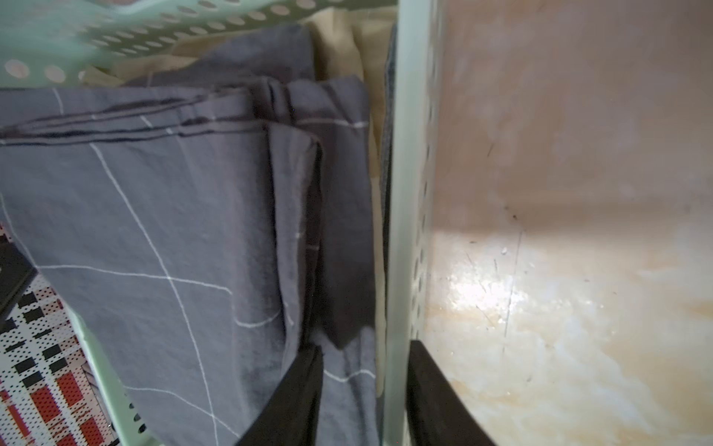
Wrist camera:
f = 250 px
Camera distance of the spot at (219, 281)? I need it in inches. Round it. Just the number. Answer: 4
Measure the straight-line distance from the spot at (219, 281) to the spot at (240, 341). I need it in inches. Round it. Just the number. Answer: 1
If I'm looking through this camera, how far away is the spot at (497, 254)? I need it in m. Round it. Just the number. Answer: 0.13
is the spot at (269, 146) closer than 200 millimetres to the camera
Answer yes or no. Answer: yes
